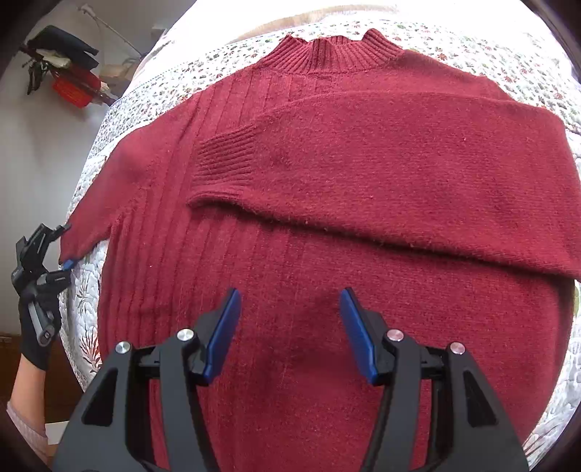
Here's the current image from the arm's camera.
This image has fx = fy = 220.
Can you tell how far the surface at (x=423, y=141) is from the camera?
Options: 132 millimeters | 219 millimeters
132 millimeters
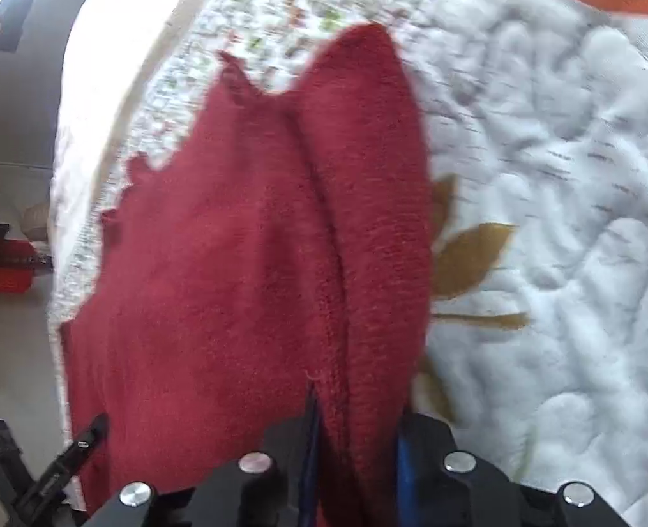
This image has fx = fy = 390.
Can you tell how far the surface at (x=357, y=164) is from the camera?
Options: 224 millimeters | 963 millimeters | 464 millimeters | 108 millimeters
108 millimeters
